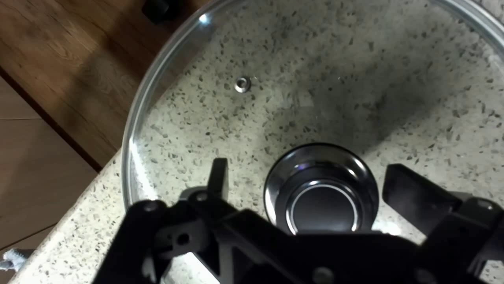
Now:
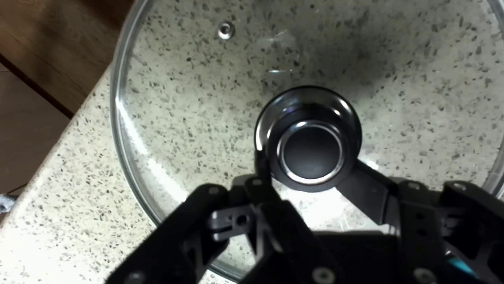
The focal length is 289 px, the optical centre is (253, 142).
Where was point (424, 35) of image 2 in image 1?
[445, 120]
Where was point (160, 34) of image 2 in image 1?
[182, 109]
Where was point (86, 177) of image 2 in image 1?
[96, 244]
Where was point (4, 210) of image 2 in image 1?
[11, 266]
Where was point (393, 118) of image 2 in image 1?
hidden
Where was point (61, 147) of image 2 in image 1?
[75, 212]
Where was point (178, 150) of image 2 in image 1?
hidden
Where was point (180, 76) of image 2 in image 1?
[198, 149]
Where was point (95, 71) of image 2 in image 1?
[119, 121]
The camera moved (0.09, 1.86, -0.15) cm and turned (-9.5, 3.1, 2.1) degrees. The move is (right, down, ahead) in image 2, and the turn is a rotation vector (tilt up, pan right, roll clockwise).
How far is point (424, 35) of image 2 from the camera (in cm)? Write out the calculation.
Match in image 1: (445, 120)
Lens distortion: small
Without the rotation = (445, 120) rotated by (9.5, -3.1, -2.1) degrees = (426, 66)
Parallax in y = 66 - 35 = 31 px
Pixels from centre = 66 - 142 = -76 px
Depth = (focal length × move down - pixels from centre × move ahead) / parallax = (289 × 1.86 - (-76) × (-0.15)) / 31 = (537.54 - 11.4) / 31 = 526.14 / 31 = 17.0 cm
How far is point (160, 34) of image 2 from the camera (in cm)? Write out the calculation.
Match in image 1: (182, 109)
Lens distortion: small
Without the rotation = (182, 109) rotated by (9.5, -3.1, -2.1) degrees = (160, 61)
Parallax in y = 61 - 34 = 27 px
Pixels from centre = 61 - 142 = -81 px
Depth = (focal length × move down - pixels from centre × move ahead) / parallax = (289 × 1.86 - (-81) × (-0.15)) / 27 = (537.54 - 12.15) / 27 = 525.39 / 27 = 19.5 cm
